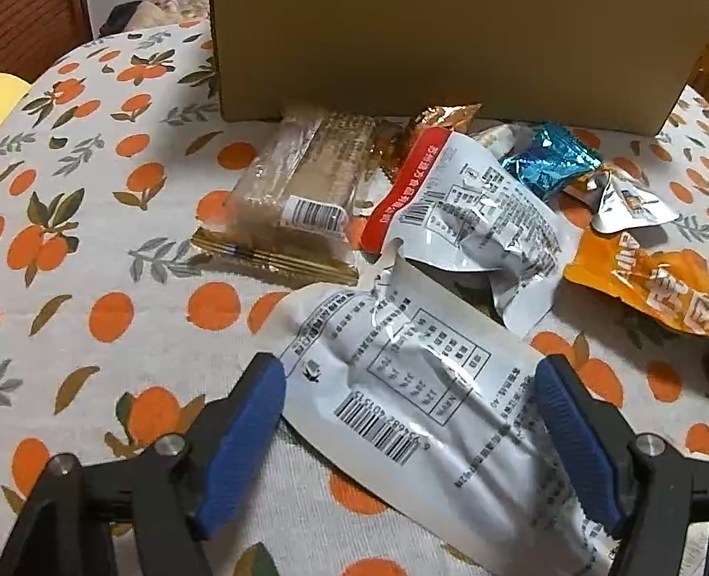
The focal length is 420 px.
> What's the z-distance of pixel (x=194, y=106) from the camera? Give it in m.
About 0.218m
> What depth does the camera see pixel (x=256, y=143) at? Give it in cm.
About 19.8cm
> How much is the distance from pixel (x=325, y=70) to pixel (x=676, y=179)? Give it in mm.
About 236mm
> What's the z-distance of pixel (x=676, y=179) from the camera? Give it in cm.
About 21.1cm
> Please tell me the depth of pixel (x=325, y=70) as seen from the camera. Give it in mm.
About 188mm
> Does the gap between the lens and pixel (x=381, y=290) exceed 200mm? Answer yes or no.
No
